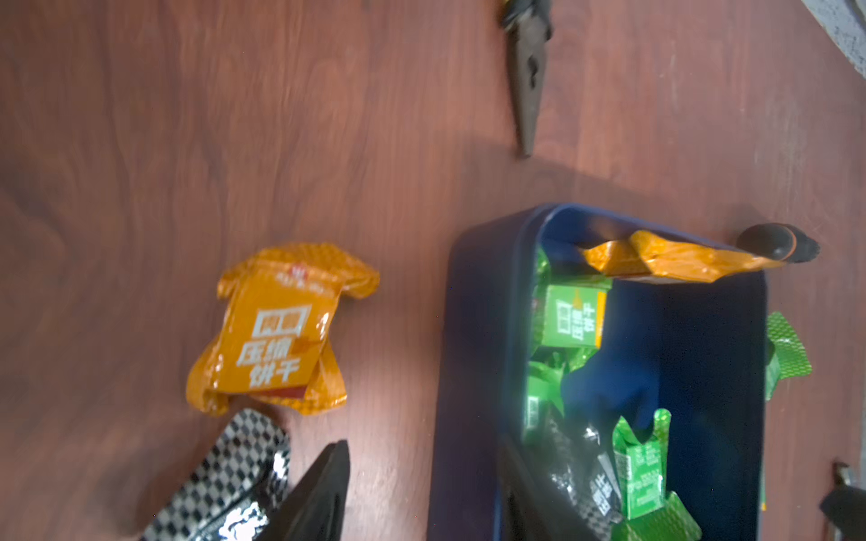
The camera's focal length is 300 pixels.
Along the line the hand is pointing, how far ahead of the fingertips does the orange cookie packet at column 269, row 359 lie (millimetres)? Leave out the unit. 19
Is the orange cookie packet at column 269, row 359 located on the left relative to the gripper in this image? (Y/N) Y
